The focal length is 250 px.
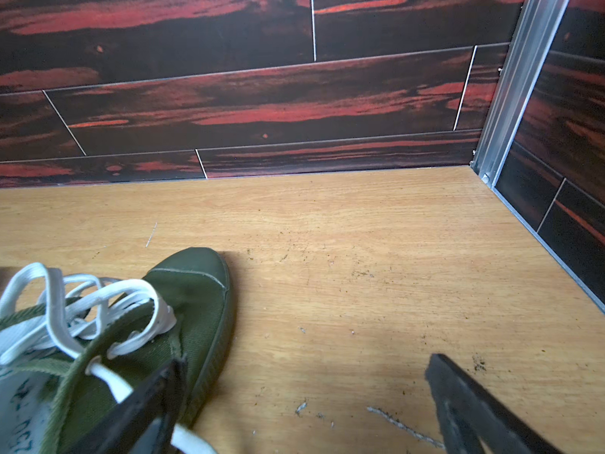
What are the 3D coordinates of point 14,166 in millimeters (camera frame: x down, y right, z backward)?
(-118, -602, -518)

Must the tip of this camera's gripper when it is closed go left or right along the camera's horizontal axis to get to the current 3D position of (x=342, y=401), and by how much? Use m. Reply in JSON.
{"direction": "right", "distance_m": 0.029}

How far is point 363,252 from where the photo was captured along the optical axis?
29.1 cm

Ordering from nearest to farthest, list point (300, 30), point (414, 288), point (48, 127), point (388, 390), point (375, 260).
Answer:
point (388, 390)
point (414, 288)
point (375, 260)
point (300, 30)
point (48, 127)

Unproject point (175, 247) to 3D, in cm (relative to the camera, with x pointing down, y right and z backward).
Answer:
(2.5, -16.3, -32.2)

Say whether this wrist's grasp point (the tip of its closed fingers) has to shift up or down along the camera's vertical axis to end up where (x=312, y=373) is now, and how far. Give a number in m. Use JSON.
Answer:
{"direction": "down", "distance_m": 0.055}

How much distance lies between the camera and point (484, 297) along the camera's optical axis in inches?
9.32

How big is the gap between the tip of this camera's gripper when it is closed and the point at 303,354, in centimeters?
12.1

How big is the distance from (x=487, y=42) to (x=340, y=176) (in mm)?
263

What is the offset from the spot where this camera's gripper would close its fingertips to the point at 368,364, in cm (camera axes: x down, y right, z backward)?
(4.9, 5.2, -10.2)

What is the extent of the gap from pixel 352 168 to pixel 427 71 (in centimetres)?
17.5

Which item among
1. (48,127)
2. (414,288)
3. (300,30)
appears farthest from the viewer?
(48,127)

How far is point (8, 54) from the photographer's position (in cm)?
39.5

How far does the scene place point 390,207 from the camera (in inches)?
13.92

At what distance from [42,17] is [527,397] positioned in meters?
0.690

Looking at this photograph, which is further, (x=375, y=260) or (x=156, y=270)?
(x=375, y=260)

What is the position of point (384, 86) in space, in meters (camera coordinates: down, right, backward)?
(-0.203, 0.127, -0.395)

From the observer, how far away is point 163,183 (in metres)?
0.470

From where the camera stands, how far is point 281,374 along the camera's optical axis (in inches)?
7.76

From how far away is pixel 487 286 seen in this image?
0.246 metres

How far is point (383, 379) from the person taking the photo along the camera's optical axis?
18.8 centimetres

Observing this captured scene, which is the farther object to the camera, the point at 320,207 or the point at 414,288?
the point at 320,207

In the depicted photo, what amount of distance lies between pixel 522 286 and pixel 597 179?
158 millimetres

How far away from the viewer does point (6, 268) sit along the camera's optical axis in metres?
0.320

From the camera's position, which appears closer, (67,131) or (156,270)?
(156,270)

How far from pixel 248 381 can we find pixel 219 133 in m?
0.384

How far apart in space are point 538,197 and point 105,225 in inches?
24.59
